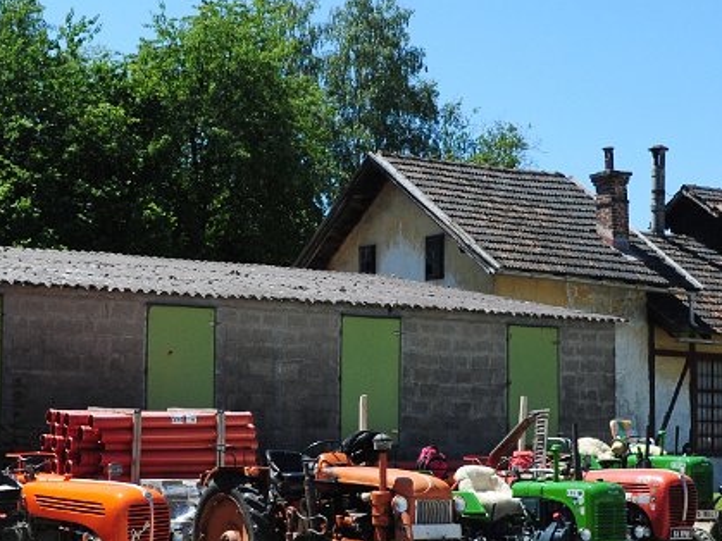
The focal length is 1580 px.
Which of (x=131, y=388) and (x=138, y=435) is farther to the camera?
(x=131, y=388)

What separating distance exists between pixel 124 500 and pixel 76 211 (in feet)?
85.3

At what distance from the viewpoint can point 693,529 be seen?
53.3ft

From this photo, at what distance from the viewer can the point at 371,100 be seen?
5089 centimetres

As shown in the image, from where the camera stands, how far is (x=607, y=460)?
1921 cm

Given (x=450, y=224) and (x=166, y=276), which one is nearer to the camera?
(x=166, y=276)

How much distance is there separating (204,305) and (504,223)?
1137cm

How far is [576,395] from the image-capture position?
83.7 feet

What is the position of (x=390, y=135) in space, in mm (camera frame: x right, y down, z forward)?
(946, -4383, 51146)

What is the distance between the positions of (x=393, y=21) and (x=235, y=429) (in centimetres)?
3564

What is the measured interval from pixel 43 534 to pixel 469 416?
11833 millimetres

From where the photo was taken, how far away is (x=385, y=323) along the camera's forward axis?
75.4 feet

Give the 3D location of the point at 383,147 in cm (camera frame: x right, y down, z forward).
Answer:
(72, -396, 5074)

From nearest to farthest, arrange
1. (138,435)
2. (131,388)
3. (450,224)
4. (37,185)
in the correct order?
(138,435)
(131,388)
(450,224)
(37,185)

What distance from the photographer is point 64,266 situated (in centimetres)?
2196

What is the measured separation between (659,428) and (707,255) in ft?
17.6

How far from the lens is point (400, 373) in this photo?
2314cm

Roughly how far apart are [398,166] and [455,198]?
144 centimetres

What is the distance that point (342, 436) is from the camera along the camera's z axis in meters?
22.5

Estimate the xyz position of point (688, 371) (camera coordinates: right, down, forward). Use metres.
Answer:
(6.48, 1.99, 31.50)

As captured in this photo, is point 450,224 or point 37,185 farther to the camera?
point 37,185

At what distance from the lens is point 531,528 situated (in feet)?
50.0

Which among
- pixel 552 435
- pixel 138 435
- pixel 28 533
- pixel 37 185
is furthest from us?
pixel 37 185
